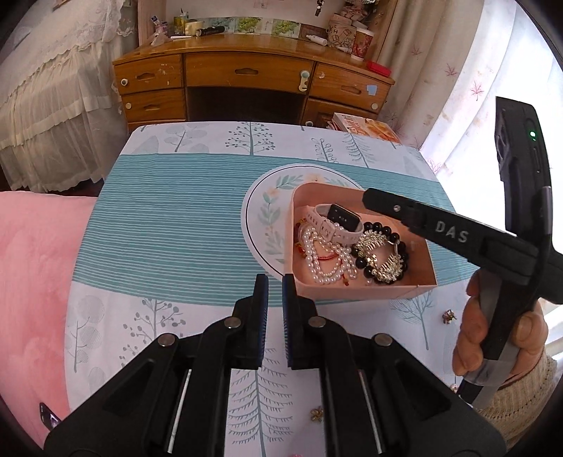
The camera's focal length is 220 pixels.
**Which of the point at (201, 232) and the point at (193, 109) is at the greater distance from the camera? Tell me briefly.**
The point at (193, 109), by depth.

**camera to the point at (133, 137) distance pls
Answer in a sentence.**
The point at (133, 137) sits about 326 millimeters away.

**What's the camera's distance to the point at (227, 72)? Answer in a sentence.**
I'd say 653 millimeters.

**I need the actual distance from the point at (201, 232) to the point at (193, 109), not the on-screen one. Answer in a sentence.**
That's roughly 785 millimeters.

